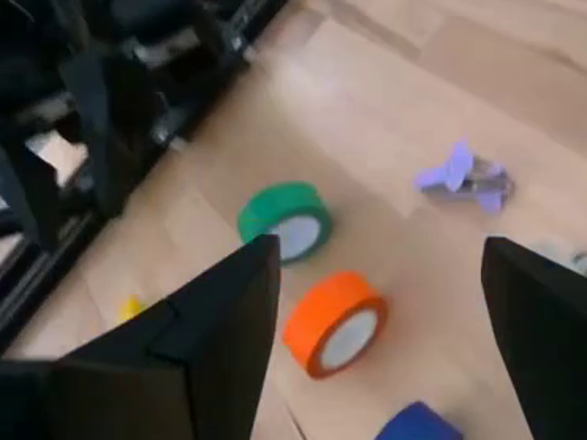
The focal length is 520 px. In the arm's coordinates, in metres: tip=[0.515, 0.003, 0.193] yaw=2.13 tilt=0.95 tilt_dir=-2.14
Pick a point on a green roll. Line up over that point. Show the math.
Green roll: pixel (284, 220)
Spot straight below the gripper: (560, 360)
Offset right in the picture ~ -0.141 m
Offset up in the picture ~ 0.087 m
Picture right, in the arm's axes = (cos(yaw), sin(yaw)) = (cos(2.13), sin(2.13)) = (-0.531, 0.848)
Picture up, in the arm's axes = (-sin(yaw), cos(yaw)) = (-0.848, -0.531)
Move = offset right * picture right + offset up * picture up = -0.141 * (-0.531, 0.848) + 0.087 * (-0.848, -0.531) = (0.001, -0.166) m
Target = tip + move = (0.515, 0.003) + (0.001, -0.166) = (0.516, -0.163) m
Length of the move = sqrt(0.001**2 + (-0.166)**2) = 0.166 m
Lined up before moving (within 0.02 m)? 0.166 >= 0.02, so no
